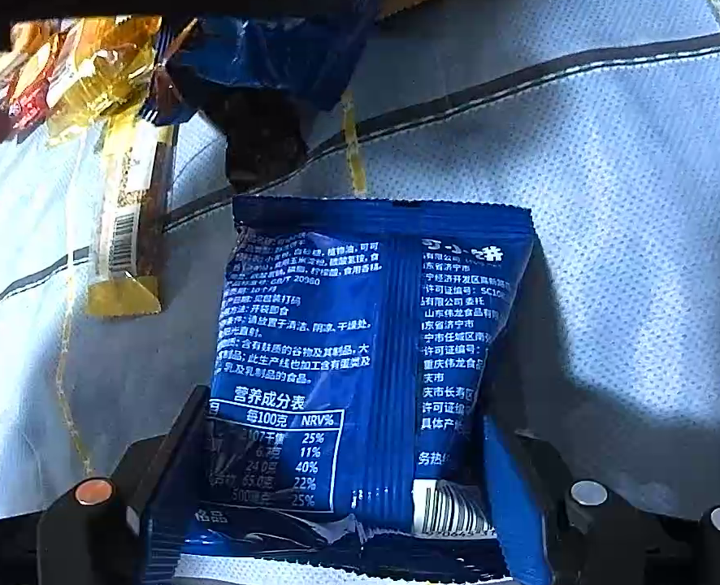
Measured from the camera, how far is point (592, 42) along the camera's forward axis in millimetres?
149

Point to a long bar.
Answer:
[130,217]

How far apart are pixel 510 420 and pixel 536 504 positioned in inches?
2.84

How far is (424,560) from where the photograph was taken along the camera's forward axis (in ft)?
0.330

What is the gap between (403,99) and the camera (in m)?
0.172

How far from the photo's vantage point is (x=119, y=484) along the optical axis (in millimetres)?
77

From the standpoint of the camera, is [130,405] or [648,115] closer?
[648,115]

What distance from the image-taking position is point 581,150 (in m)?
0.148

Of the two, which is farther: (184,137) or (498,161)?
(184,137)

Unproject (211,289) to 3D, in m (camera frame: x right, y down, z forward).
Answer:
(-0.058, -0.001, 0.190)

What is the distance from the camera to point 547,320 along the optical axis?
146mm

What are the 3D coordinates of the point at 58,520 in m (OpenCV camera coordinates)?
(-0.048, 0.038, 0.064)

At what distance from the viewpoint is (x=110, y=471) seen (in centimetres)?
19.9

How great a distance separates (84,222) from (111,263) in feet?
0.154

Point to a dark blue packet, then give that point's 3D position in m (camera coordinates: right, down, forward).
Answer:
(366, 339), at (0.001, 0.011, 0.118)

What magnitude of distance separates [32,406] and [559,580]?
0.264 m

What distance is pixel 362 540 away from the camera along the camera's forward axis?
9.9cm
